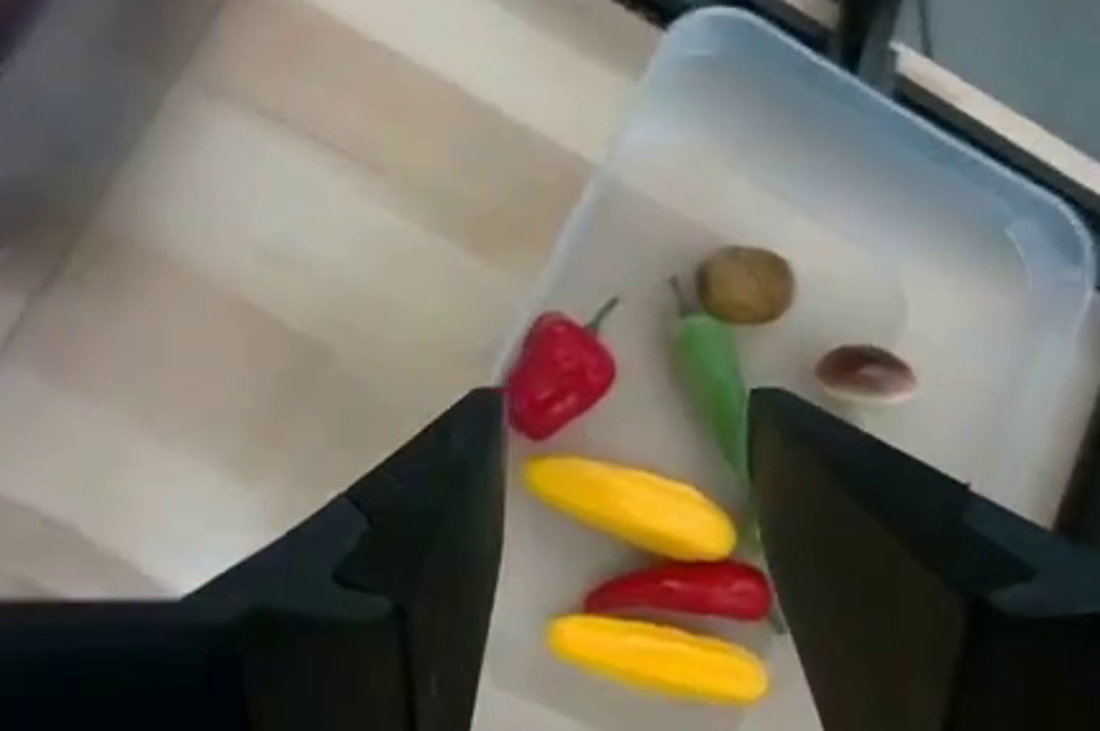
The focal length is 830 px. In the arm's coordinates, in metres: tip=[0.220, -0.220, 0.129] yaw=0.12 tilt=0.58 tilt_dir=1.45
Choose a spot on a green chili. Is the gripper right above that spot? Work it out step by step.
Green chili: at (709, 379)
Spot straight below the gripper: (534, 443)
Error right in the image ~ 0.052 m
Error up in the image ~ 0.018 m
Image right, in the arm's axes = (cos(yaw), sin(yaw)) = (cos(0.12), sin(0.12)) = (0.993, 0.120)
Image up, in the arm's axes = (-sin(yaw), cos(yaw)) = (-0.120, 0.993)
Move = error right * image right + error up * image up = 0.052 * (0.993, 0.120) + 0.018 * (-0.120, 0.993) = (0.049, 0.024) m
New position = tip + move = (0.220, -0.220) + (0.049, 0.024) = (0.269, -0.196) m
Length of the move = sqrt(0.049**2 + 0.024**2) = 0.055 m
Lined up (within 0.02 m)? 0.055 >= 0.02, so no
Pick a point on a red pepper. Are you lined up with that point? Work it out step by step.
Red pepper: at (558, 369)
Spot straight below the gripper: (534, 443)
Error right in the image ~ 0.005 m
Error up in the image ~ 0.019 m
Image right, in the arm's axes = (cos(yaw), sin(yaw)) = (cos(0.12), sin(0.12)) = (0.993, 0.120)
Image up, in the arm's axes = (-sin(yaw), cos(yaw)) = (-0.120, 0.993)
Move = error right * image right + error up * image up = 0.005 * (0.993, 0.120) + 0.019 * (-0.120, 0.993) = (0.003, 0.019) m
New position = tip + move = (0.220, -0.220) + (0.003, 0.019) = (0.223, -0.201) m
Length of the move = sqrt(0.003**2 + 0.019**2) = 0.019 m
Lined up (within 0.02 m)? 0.019 < 0.02, so yes
